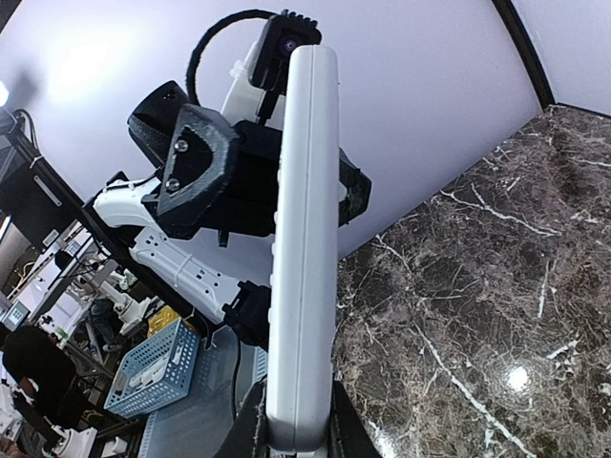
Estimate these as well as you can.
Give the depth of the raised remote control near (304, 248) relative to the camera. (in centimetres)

About 8 centimetres from the camera.

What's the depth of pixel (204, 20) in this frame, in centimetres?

50 centimetres.

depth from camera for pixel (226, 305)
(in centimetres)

It's 49 centimetres away.

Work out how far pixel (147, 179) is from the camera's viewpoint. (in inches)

I'd estimate 15 inches.

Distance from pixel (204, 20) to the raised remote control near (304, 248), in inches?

Just about 23 inches.

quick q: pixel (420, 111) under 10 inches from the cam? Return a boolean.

False

